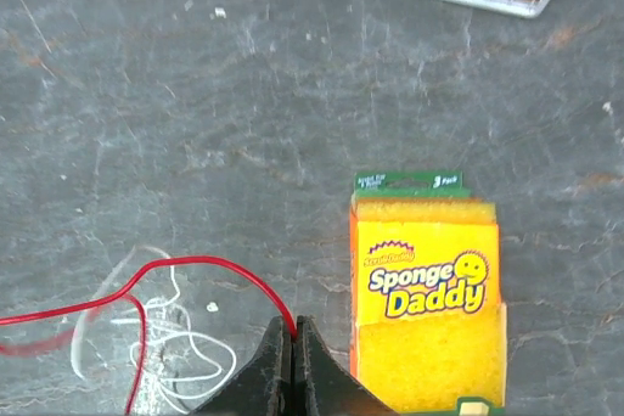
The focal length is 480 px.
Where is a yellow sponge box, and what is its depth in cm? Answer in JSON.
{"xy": [429, 312], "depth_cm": 23.2}
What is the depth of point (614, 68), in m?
0.308
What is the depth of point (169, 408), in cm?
30.0
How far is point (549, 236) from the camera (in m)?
0.299
